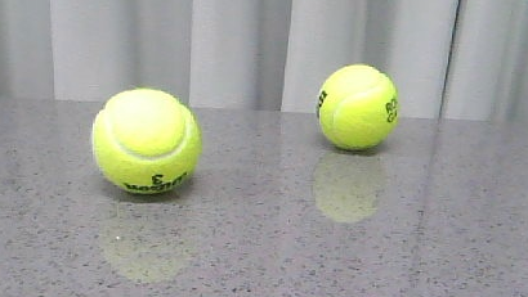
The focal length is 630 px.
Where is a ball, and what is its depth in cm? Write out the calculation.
Location: (144, 140)
Endpoints: (92, 140), (201, 140)
Size in pixels = 201 − 92 = 109 px
Real size ≈ 6.7 cm
Distance = focal length × real size ÷ size in pixels = 630 × 6.7 ÷ 109 = 38.7 cm
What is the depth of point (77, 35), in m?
0.612
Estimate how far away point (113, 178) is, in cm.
39.1
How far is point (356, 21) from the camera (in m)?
0.624
